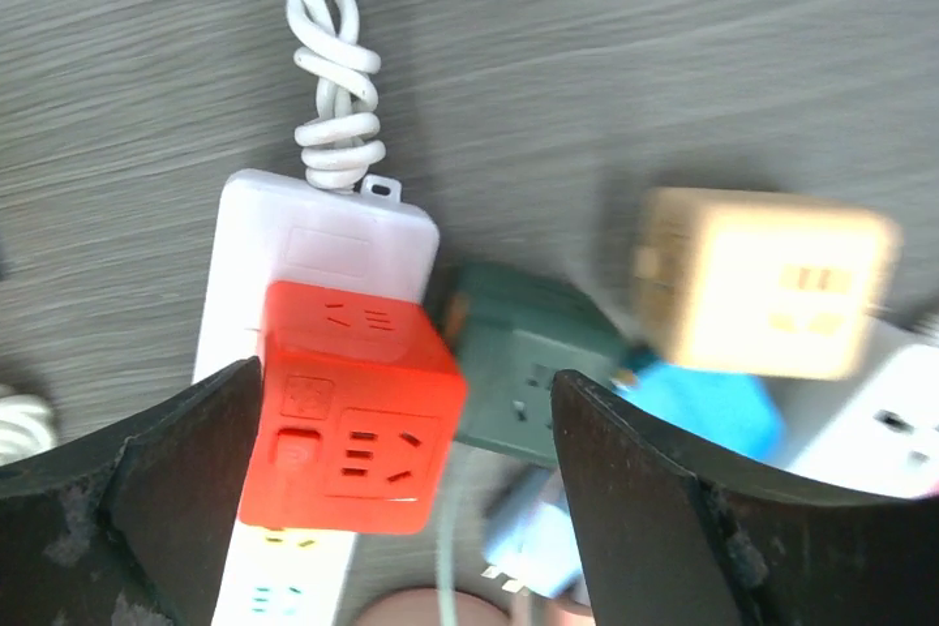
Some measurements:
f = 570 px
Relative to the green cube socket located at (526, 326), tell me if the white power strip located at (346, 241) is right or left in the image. Left
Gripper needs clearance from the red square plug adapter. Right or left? Right
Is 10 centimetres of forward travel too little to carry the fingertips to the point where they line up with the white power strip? No
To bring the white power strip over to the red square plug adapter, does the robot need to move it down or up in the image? Down
